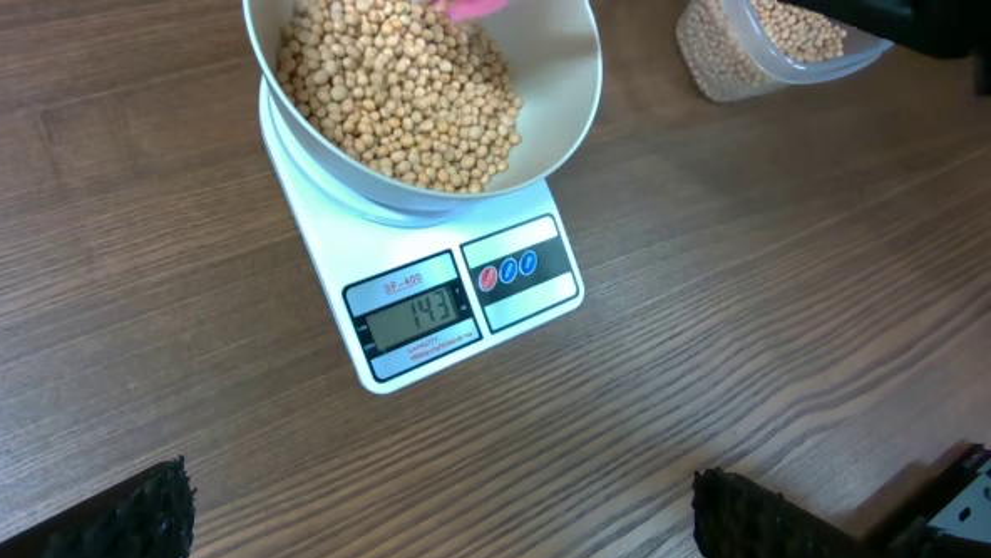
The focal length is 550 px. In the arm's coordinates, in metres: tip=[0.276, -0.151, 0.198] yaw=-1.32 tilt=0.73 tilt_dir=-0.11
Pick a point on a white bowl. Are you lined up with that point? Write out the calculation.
White bowl: at (543, 32)
Going straight down, the gripper lands at: (336, 444)
Error right in the picture ≈ 0.092 m
Error up in the picture ≈ 0.220 m
Picture right, in the arm's axes = (cos(yaw), sin(yaw)) = (cos(-1.32), sin(-1.32)) = (0.248, -0.969)
Picture up, in the arm's axes = (-sin(yaw), cos(yaw)) = (0.969, 0.248)
Move = error right × picture right + error up × picture up = 0.092 × (0.248, -0.969) + 0.220 × (0.969, 0.248) = (0.236, -0.035) m
New position = tip + move = (0.276, -0.151) + (0.236, -0.035) = (0.512, -0.186) m
Distance to move = √(0.236² + (-0.035)²) = 0.239 m
Lined up (within 0.02 m)? 0.239 ≥ 0.02, so no
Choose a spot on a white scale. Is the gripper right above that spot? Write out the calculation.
White scale: at (442, 282)
Going straight down, the gripper lands at: (336, 444)
Error right in the picture ≈ 0.053 m
Error up in the picture ≈ 0.090 m
Picture right, in the arm's axes = (cos(yaw), sin(yaw)) = (cos(-1.32), sin(-1.32)) = (0.248, -0.969)
Picture up, in the arm's axes = (-sin(yaw), cos(yaw)) = (0.969, 0.248)
Move = error right × picture right + error up × picture up = 0.053 × (0.248, -0.969) + 0.090 × (0.969, 0.248) = (0.100, -0.029) m
New position = tip + move = (0.276, -0.151) + (0.100, -0.029) = (0.376, -0.180) m
Distance to move = √(0.100² + (-0.029)²) = 0.104 m
Lined up (within 0.02 m)? 0.104 ≥ 0.02, so no
